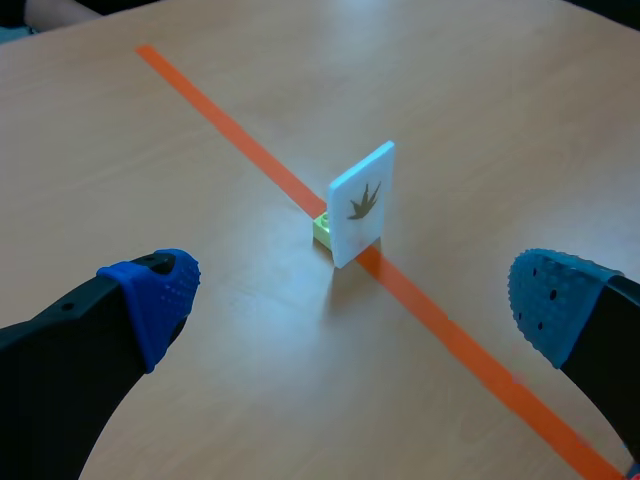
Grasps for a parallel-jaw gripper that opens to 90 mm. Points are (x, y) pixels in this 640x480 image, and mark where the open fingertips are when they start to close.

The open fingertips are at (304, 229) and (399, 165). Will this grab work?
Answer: Yes

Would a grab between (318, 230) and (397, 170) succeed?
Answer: Yes

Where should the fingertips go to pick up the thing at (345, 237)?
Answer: [[317, 230], [397, 170]]

